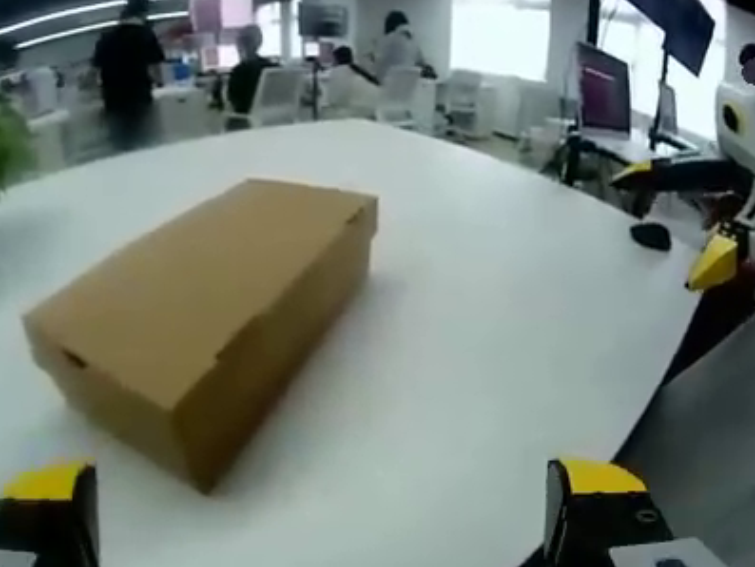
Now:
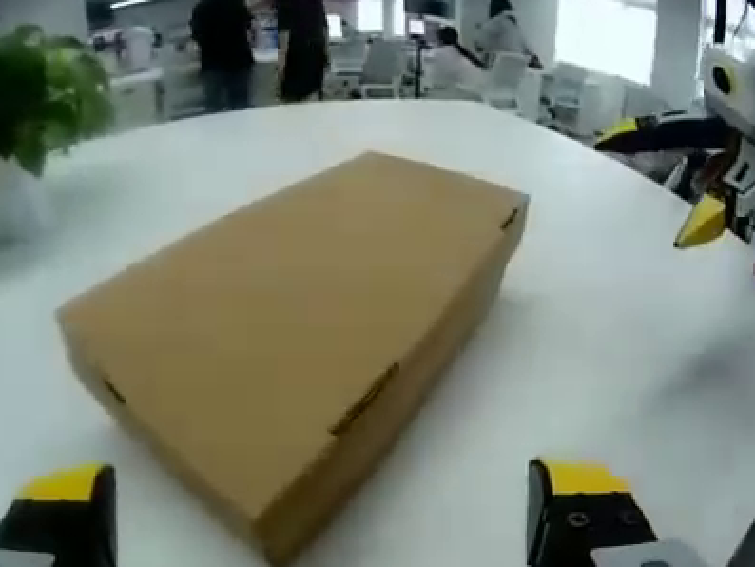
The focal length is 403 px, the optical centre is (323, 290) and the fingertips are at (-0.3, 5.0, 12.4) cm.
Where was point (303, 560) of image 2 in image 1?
[225, 481]
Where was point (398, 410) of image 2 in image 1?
[277, 353]
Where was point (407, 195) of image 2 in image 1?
[278, 208]
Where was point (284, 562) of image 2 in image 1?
[209, 483]
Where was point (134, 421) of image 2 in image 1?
[90, 378]
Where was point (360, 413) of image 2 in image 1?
[236, 350]
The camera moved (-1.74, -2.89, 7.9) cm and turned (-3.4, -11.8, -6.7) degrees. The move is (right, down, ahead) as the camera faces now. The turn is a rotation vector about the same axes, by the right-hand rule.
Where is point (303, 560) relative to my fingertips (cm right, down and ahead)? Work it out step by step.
Same point in image 1: (225, 481)
Lens distortion: too large to triangulate
Depth ≈ 16.4 cm
Right of the camera ≈ -1.0 cm
Down from the camera ≈ 13.1 cm
Offset = (right, down, depth) − fingertips = (-1.0, 13.1, 16.4) − (-0.3, 5.0, 12.4) = (-0.7, 8.1, 4.0) cm
Between the fingers? no
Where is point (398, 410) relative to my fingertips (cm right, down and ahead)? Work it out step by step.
Same point in image 1: (277, 353)
Lens distortion: small
Corrected for the turn = (277, 353) rotated by (3.4, 11.8, 6.7) degrees = (355, 328)
Parallax in y = 328 − 410 = -82 px
Pixels from centre = 328 − 290 = 38 px
Depth = (focal length × move down − pixels from centre × move ahead) / parallax = (403 × (-2.89) − 38 × 7.9) / (-82) = (-1164.67 − 300.2) / (-82) = -1464.87 / (-82) = 17.9 cm
Right of the camera ≈ 3.5 cm
Down from the camera ≈ 5.5 cm
Offset = (right, down, depth) − fingertips = (3.5, 5.5, 17.9) − (-0.3, 5.0, 12.4) = (3.8, 0.5, 5.5) cm
Between the fingers? no
